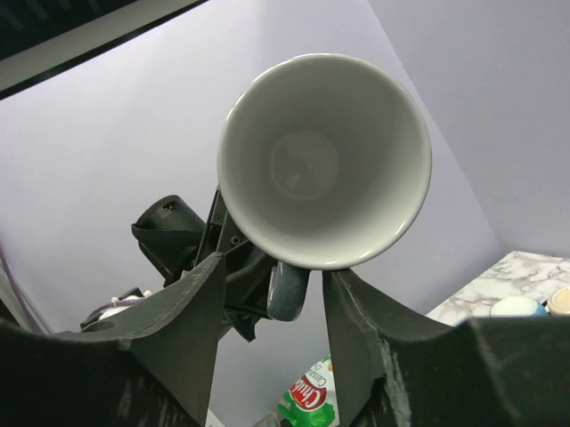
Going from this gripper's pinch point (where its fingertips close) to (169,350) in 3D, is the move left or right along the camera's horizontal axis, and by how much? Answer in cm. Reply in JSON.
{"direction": "left", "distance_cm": 2.0}

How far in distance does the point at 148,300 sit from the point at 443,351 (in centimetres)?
7.7

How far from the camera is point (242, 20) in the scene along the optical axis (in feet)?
2.64

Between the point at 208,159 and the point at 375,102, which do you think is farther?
the point at 208,159

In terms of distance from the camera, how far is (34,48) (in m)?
2.37

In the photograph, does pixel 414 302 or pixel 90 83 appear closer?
pixel 90 83

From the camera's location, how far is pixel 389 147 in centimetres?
13.1

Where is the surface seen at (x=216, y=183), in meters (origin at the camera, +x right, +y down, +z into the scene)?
(-0.161, -0.073, 0.800)

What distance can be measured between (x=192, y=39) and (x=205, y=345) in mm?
827

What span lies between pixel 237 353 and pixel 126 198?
435mm

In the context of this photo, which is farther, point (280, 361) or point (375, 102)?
point (280, 361)

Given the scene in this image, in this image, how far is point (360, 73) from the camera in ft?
0.38

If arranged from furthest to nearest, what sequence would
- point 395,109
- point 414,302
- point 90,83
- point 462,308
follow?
point 414,302
point 462,308
point 90,83
point 395,109

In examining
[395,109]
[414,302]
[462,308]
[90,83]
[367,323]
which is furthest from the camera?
[414,302]

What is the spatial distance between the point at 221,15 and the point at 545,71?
66.6 cm

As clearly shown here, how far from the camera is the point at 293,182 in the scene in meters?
0.17

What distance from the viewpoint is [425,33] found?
788 millimetres

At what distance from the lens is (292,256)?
0.12 meters

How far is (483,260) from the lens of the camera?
945mm

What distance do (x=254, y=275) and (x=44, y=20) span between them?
306.4 centimetres

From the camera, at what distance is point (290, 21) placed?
826mm

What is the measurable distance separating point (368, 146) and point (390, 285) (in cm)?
81.1

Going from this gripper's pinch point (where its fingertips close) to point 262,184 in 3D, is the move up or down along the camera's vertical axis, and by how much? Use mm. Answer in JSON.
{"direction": "up", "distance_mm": 34}

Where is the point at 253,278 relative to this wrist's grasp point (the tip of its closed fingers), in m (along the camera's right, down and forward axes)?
(-0.012, 0.015, 0.040)

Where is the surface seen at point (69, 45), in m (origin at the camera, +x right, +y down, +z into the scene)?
(-1.528, -1.188, 2.417)

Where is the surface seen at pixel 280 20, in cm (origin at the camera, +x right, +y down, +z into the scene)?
(-1.7, -46.1, 82.1)

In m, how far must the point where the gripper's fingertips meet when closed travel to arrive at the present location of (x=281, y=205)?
0.03
